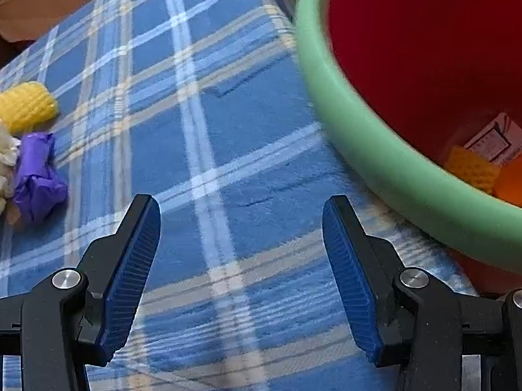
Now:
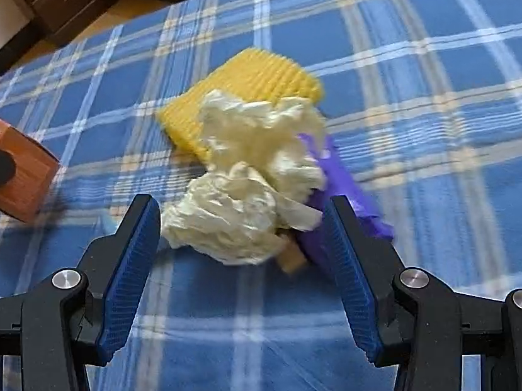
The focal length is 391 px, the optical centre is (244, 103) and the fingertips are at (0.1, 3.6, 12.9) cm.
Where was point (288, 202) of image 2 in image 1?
out of view
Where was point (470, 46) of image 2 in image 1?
[159, 34]
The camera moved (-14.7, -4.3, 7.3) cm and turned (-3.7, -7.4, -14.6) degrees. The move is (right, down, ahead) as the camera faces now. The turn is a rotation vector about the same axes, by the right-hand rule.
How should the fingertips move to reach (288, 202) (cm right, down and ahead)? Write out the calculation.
In image 1: out of view, so can't triangulate
Depth by eye ≈ 13.7 cm
Right of the camera = (x - centre x) · depth / focal length = (288 - 244) · 13.7 / 391 = 1.5 cm
Down from the camera = (y - centre y) · depth / focal length = (202 - 103) · 13.7 / 391 = 3.5 cm
From the fingertips = (right, down, depth) - fingertips = (1.5, 3.5, 13.7) - (0.1, 3.6, 12.9) = (1.4, -0.1, 0.8) cm
Is that point where the fingertips would close? maybe
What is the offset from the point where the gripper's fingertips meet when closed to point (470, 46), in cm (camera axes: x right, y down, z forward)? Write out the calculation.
In image 1: (159, 34)
Lens distortion: too large to triangulate
Depth by eye ≈ 20.6 cm
Right of the camera ≈ 13.7 cm
Down from the camera ≈ -3.4 cm
From the fingertips = (right, down, depth) - fingertips = (13.7, -3.4, 20.6) - (0.1, 3.6, 12.9) = (13.6, -7.0, 7.7) cm
Is that point where the fingertips would close? no
